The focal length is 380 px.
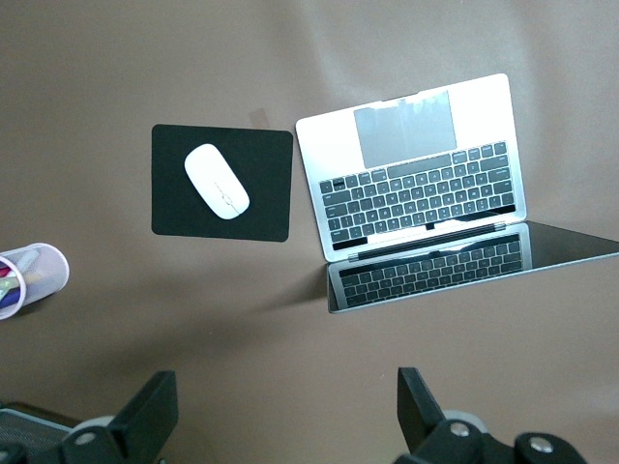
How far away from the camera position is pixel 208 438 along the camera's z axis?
0.611m

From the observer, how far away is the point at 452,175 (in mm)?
537

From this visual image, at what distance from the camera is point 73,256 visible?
0.570 metres

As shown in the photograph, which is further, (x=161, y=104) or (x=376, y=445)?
(x=376, y=445)

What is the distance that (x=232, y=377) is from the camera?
1.949 feet

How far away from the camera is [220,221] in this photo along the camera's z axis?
1.826ft

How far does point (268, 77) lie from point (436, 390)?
53.7 centimetres

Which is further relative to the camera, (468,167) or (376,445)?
(376,445)

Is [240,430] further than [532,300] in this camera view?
Yes

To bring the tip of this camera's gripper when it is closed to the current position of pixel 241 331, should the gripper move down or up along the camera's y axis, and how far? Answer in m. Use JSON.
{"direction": "down", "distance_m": 0.086}

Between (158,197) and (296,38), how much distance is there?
0.302 m

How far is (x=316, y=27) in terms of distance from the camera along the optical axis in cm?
51.4

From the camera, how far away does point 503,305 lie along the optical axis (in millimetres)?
568

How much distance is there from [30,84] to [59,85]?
0.042m

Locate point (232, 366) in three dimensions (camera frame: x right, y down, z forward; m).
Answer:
(-0.126, 0.207, 0.591)

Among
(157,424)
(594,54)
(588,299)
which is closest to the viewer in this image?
(157,424)

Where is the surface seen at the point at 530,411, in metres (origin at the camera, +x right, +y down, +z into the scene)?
(0.347, 0.279, 0.592)

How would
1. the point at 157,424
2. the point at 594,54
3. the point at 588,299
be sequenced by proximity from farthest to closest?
the point at 588,299 → the point at 594,54 → the point at 157,424

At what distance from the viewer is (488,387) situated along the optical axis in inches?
23.12

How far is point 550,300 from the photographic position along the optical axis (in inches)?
22.25

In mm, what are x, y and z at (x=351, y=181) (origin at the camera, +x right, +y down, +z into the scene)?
(56, -79, 540)

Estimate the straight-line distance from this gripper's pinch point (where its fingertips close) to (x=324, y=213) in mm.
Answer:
396

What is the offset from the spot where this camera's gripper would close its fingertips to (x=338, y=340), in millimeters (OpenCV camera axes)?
(50, 100, 417)

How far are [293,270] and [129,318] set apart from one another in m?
0.270

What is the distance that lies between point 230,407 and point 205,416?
45 mm

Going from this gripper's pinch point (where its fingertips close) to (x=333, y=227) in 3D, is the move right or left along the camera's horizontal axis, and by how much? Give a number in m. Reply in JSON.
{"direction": "right", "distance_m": 0.041}

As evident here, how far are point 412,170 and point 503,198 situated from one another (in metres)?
0.139
